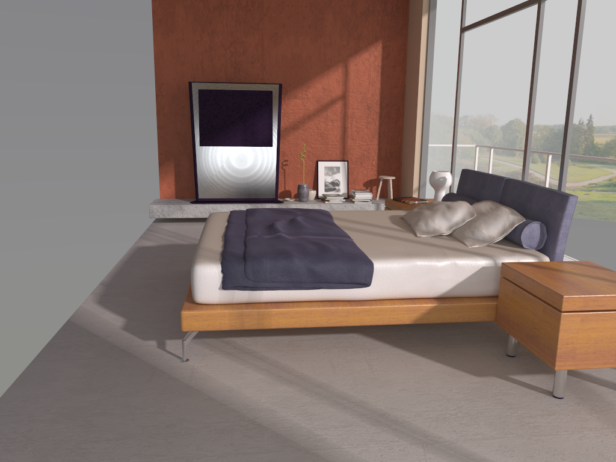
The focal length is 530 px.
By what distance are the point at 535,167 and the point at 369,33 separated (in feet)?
56.1

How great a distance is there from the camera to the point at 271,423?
2468 mm

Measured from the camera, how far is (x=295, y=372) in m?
2.97

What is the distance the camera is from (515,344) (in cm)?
318

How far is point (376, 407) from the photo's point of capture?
2.62 meters

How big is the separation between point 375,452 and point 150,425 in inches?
40.2

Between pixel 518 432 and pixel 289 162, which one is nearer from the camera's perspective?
pixel 518 432

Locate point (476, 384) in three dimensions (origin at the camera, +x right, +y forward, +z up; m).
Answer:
(0.90, 2.86, -0.82)

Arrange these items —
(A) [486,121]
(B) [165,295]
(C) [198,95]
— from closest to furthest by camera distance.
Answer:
(B) [165,295] < (C) [198,95] < (A) [486,121]

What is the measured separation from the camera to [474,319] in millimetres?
3258

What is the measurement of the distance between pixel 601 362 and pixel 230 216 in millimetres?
2870

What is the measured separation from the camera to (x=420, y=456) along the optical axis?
2234 millimetres

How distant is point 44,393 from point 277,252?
143 centimetres

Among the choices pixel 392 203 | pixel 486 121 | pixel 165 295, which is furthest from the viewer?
pixel 486 121

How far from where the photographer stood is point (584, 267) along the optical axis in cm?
308

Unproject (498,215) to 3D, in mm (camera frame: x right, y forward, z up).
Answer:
(1310, 3670, 110)

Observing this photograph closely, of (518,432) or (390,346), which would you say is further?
(390,346)

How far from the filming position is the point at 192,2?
278 inches

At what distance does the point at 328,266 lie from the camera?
3.11 metres

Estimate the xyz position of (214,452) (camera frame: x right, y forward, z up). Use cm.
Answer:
(-39, 225, -93)

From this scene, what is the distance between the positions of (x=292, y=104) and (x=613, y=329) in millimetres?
5635

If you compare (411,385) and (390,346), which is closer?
(411,385)

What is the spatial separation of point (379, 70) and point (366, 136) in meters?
0.93
